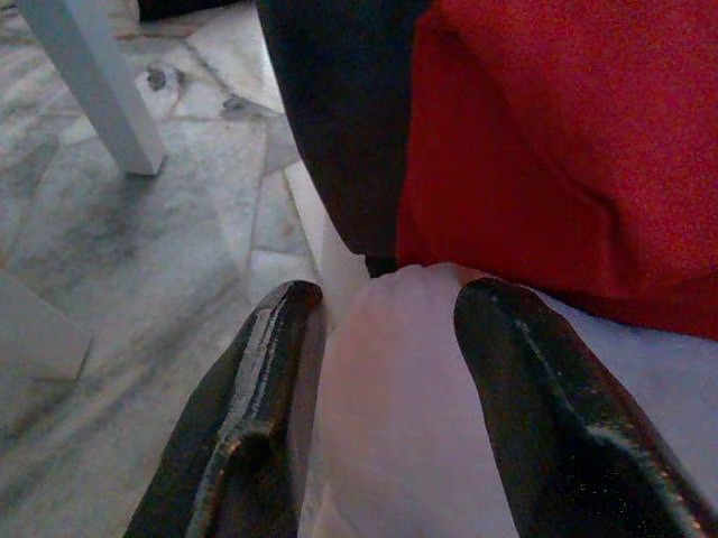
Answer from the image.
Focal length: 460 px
The point at (x=92, y=278) lies at roughly 569 millimeters from the camera.
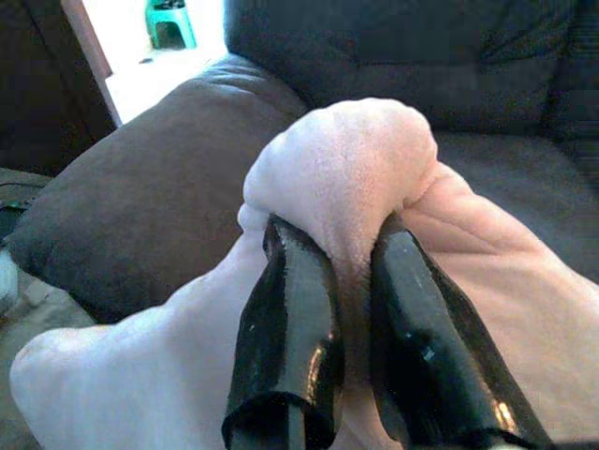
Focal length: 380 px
The point at (x=585, y=321) lies at roughly 91 millimeters from the camera.
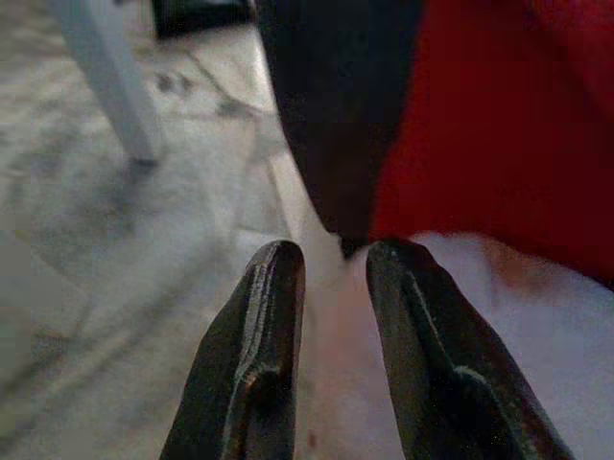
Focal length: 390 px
The point at (x=236, y=146) lies at roughly 668 millimeters from the camera.
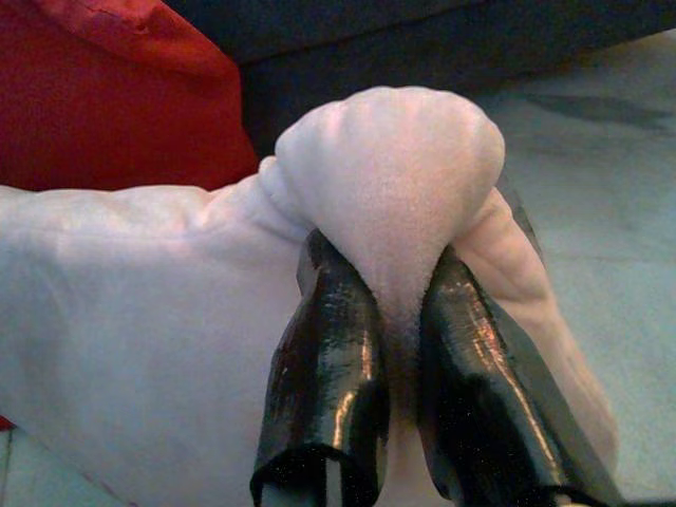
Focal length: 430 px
The point at (x=542, y=277) lies at roughly 117 millimeters from the camera.
